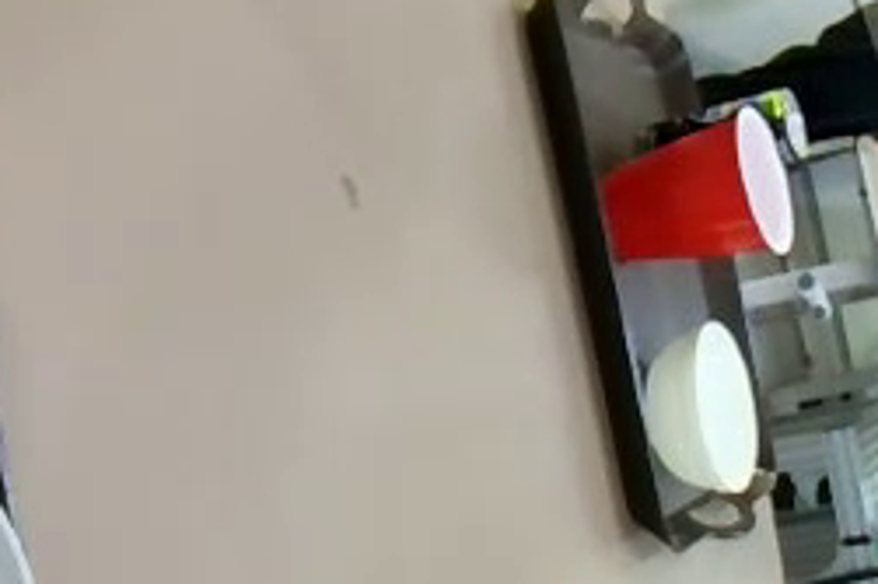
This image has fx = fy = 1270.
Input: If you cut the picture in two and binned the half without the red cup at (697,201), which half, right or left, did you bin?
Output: Left
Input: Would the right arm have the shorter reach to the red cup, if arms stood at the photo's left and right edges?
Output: Yes
